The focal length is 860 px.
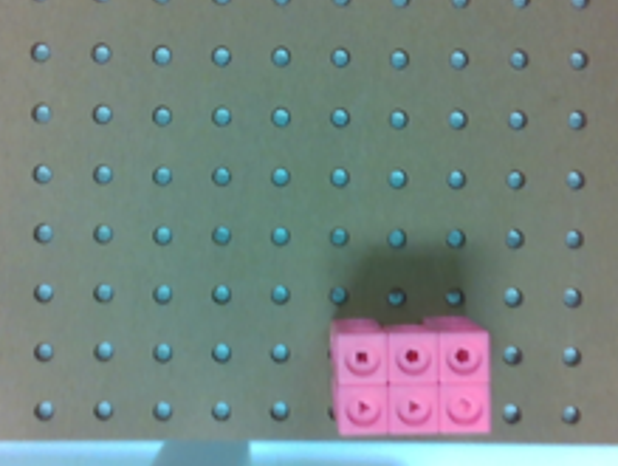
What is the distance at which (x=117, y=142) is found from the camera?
36.9 centimetres

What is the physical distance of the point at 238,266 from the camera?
1.222ft

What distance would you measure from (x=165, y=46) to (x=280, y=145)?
6.4 centimetres

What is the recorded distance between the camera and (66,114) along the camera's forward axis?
368 mm

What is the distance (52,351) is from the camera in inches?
14.63

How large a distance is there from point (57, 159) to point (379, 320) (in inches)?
6.08

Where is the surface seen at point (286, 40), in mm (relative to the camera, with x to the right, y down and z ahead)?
(-10, -82, 370)

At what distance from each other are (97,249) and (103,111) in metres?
0.059

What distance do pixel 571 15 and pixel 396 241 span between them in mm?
121

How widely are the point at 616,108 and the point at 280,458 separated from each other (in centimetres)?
21.0

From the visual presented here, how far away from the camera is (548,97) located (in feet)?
1.231

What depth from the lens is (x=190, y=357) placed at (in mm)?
374

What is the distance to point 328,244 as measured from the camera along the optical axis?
0.374m

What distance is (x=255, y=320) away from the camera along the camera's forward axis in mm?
374

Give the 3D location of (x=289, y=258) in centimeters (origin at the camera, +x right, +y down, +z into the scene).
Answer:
(-0.9, 1.1, 37.3)

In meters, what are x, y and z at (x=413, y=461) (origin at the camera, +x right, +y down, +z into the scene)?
(0.046, 0.100, 0.381)

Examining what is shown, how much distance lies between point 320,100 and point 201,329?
111 millimetres

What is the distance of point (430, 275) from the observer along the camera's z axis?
14.79 inches
